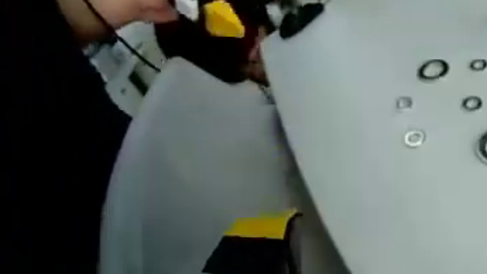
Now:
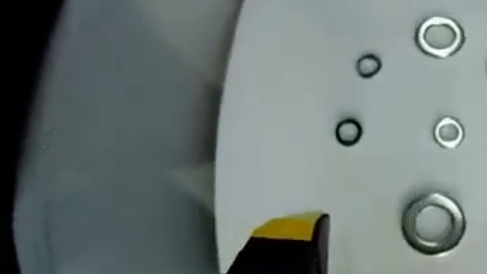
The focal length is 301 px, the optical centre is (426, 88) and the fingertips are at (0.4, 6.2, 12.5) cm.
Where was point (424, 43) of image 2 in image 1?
[427, 76]
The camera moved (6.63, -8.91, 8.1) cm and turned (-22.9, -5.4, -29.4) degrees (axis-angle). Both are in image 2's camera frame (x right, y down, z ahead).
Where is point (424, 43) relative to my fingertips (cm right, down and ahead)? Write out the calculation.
Match in image 1: (427, 76)
Lens distortion: small
With the camera's turn undone = (427, 76) rotated by (22.9, 5.4, 29.4) degrees = (495, -38)
Shift in y = -38 − 43 = -81 px
Pixels from centre = -38 − 88 = -126 px
Depth = (focal length × move down − pixels from centre × move ahead) ÷ shift = (301 × (-8.91) − (-126) × 8.1) ÷ (-81) = (-2681.91 − (-1020.6)) ÷ (-81) = -1661.31 ÷ (-81) = 20.5 cm
Right of the camera = (x − centre x) × depth ÷ focal length = (424 − 426) × 20.5 ÷ 301 = -0.1 cm
Down from the camera = (y − centre y) × depth ÷ focal length = (43 − 88) × 20.5 ÷ 301 = -3.1 cm
From the fingertips = (right, down, depth) − fingertips = (-0.1, -3.1, 20.5) − (0.4, 6.2, 12.5) = (-0.5, -9.3, 8.0) cm
Between the fingers? no
